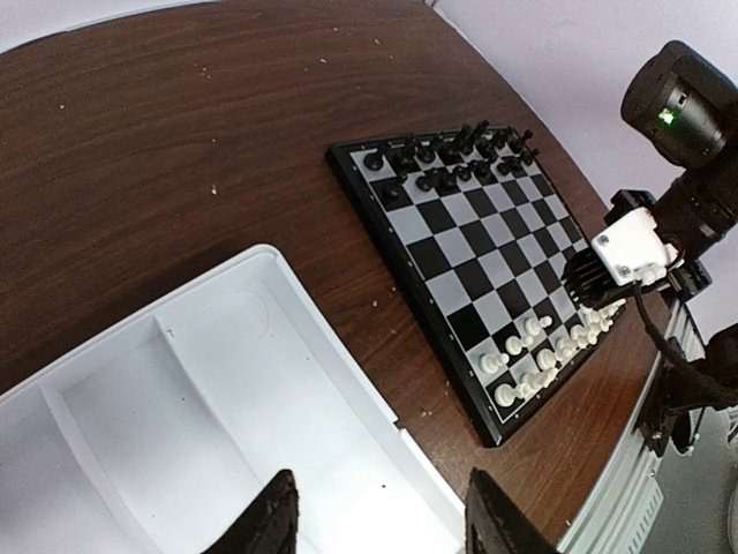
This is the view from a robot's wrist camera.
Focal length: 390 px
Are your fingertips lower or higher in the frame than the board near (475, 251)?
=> lower
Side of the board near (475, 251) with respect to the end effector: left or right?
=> right
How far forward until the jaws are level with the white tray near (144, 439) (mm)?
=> 72
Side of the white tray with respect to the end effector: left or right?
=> left
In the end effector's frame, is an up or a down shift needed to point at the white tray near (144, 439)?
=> down
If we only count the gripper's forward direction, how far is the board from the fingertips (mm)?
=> 259
